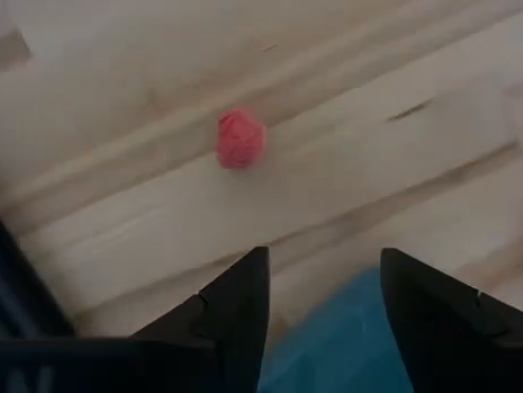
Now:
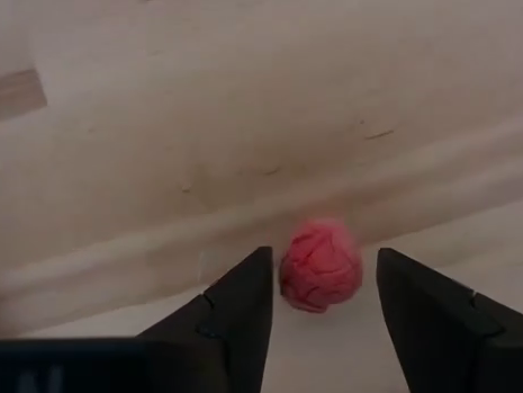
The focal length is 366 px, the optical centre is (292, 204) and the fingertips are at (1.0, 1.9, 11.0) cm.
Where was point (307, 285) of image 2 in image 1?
[230, 147]
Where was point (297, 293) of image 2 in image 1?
[224, 155]
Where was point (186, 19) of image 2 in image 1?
out of view
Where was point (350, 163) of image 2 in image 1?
[251, 71]
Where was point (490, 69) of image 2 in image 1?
out of view
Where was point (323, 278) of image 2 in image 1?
[239, 140]
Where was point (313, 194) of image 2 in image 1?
[230, 94]
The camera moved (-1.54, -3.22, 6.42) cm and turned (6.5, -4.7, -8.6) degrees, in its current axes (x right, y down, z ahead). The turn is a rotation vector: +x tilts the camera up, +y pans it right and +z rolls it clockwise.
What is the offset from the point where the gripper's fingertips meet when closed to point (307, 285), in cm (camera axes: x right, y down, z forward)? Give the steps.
Match in image 1: (230, 147)
Lens distortion: small
Without the rotation = (230, 147) rotated by (-6.5, 4.7, 8.6) degrees = (267, 183)
Parallax in y = 183 − 285 = -102 px
Pixels from centre = 183 − 204 = -21 px
Depth = (focal length × move down − pixels from centre × move ahead) / parallax = (366 × (-3.22) − (-21) × 6.42) / (-102) = (-1178.52 − (-134.82)) / (-102) = -1043.7 / (-102) = 10.2 cm
Right of the camera = (x − centre x) × depth / focal length = (307 − 292) × 10.2 / 366 = 0.4 cm
Down from the camera = (y − centre y) × depth / focal length = (285 − 204) × 10.2 / 366 = 2.3 cm
From the fingertips = (right, down, depth) − fingertips = (0.4, 2.3, 10.2) − (1.0, 1.9, 11.0) = (-0.6, 0.4, -0.8) cm
Between the fingers? yes
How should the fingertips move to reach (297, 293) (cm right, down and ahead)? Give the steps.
Match in image 1: (224, 155)
Lens distortion: small
Without the rotation = (224, 155) rotated by (-6.5, 4.7, 8.6) degrees = (260, 190)
Parallax in y = 190 − 293 = -103 px
Pixels from centre = 190 − 204 = -14 px
Depth = (focal length × move down − pixels from centre × move ahead) / parallax = (366 × (-3.22) − (-14) × 6.42) / (-103) = (-1178.52 − (-89.88)) / (-103) = -1088.64 / (-103) = 10.6 cm
Right of the camera = (x − centre x) × depth / focal length = (297 − 292) × 10.6 / 366 = 0.1 cm
Down from the camera = (y − centre y) × depth / focal length = (293 − 204) × 10.6 / 366 = 2.6 cm
From the fingertips = (right, down, depth) − fingertips = (0.1, 2.6, 10.6) − (1.0, 1.9, 11.0) = (-0.9, 0.7, -0.4) cm
Between the fingers? yes
